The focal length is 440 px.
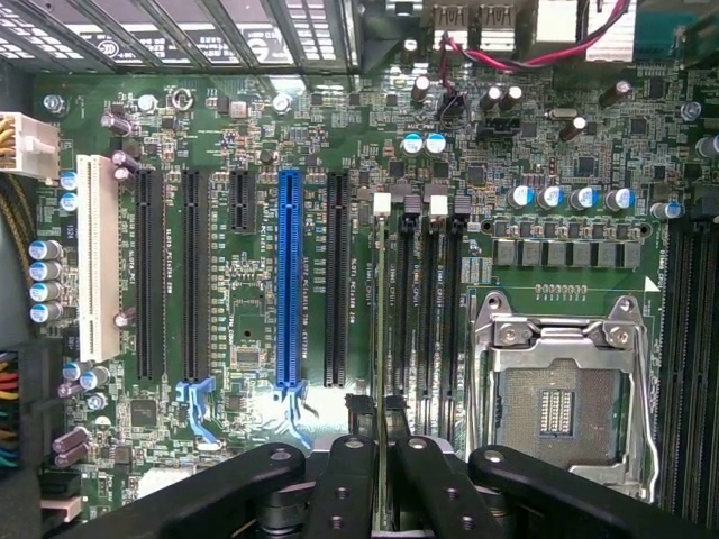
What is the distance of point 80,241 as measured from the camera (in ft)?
0.595

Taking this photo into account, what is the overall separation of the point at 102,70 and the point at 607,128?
21.6cm

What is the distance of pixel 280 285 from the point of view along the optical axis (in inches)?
7.34

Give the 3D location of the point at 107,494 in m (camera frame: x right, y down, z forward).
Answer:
(-0.116, 0.102, 0.202)

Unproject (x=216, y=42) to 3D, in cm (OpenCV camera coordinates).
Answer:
(-5.3, -8.7, 16.3)

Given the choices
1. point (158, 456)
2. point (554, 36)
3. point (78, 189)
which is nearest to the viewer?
point (554, 36)

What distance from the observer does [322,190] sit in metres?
0.191

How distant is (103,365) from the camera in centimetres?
19.8

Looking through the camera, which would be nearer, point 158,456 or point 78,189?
point 78,189

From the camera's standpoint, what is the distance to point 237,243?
193mm

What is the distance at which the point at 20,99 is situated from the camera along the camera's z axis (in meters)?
0.191

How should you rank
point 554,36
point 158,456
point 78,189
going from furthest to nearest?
point 158,456 → point 78,189 → point 554,36

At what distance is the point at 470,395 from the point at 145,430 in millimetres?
147

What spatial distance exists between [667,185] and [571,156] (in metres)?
0.043

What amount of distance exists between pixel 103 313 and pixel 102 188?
5.3 centimetres

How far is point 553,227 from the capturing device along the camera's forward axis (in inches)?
7.39

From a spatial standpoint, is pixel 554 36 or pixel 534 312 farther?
pixel 534 312

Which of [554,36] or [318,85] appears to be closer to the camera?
[554,36]

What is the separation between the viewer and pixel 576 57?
0.161 meters

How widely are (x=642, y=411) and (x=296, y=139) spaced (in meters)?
0.189

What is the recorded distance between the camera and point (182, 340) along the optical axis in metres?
0.194

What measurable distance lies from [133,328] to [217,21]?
5.15 inches

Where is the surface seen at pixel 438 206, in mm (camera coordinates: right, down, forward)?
(31, -26, 170)
